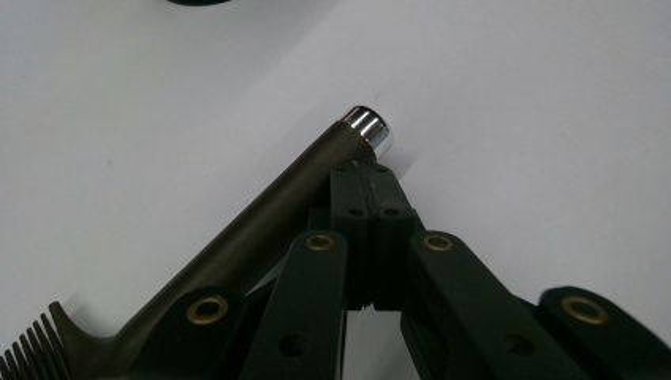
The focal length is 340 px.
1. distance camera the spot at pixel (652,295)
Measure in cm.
I'd say 9.1 centimetres.
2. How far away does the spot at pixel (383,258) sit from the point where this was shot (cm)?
About 7.5 centimetres.
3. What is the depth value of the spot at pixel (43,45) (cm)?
I'd say 16.6 centimetres.
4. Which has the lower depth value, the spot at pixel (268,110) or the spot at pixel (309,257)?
It's the spot at pixel (309,257).
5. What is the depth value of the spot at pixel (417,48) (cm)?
Roughly 14.0 centimetres from the viewpoint.
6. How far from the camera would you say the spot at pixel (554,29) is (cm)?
Maybe 13.6 centimetres.
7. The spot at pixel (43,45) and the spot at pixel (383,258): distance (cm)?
My estimate is 19.8 centimetres.
